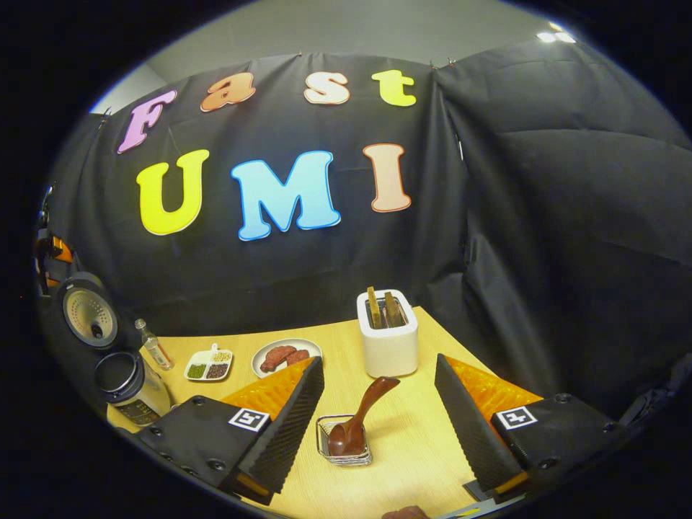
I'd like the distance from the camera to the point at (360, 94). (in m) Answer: approx. 0.774 m
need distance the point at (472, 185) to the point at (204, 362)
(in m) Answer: approx. 1.287 m
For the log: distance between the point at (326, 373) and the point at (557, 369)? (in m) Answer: approx. 0.836 m
